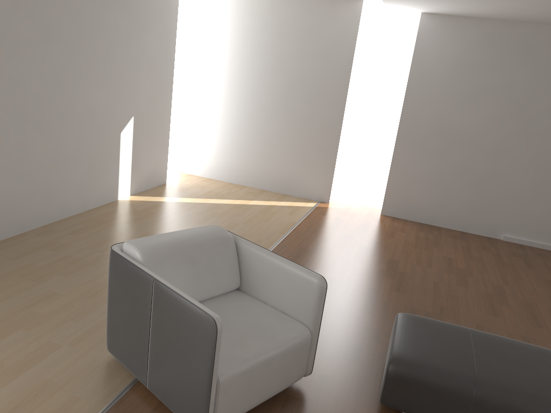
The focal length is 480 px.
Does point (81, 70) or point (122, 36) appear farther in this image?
point (122, 36)

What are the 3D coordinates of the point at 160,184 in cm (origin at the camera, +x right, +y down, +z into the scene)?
(-151, -29, 625)

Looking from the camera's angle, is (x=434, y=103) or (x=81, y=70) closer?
(x=81, y=70)

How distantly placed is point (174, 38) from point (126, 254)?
4.12m

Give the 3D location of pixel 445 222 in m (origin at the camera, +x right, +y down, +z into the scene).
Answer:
(2.16, 0.20, 6.07)

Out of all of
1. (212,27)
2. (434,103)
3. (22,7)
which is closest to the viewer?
(22,7)

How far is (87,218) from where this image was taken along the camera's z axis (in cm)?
474

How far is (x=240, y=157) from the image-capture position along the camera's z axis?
22.1 feet

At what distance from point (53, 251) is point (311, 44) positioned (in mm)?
3993

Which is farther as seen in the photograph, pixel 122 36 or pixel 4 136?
pixel 122 36

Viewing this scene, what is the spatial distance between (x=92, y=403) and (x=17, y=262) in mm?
1779

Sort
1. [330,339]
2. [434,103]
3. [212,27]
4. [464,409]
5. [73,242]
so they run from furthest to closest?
[212,27] → [434,103] → [73,242] → [330,339] → [464,409]

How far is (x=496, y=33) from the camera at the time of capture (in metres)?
5.42

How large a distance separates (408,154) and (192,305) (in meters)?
4.60

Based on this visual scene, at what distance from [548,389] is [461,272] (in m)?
2.38

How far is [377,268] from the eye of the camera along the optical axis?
448 cm

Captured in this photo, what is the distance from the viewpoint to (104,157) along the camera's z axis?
504 cm

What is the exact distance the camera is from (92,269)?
12.1ft

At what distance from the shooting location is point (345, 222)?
573 centimetres

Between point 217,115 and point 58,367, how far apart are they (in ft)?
15.4

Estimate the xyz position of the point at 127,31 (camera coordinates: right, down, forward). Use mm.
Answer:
(-1541, -1821, 4960)

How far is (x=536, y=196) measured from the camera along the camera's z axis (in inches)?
224

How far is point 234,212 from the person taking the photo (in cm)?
556
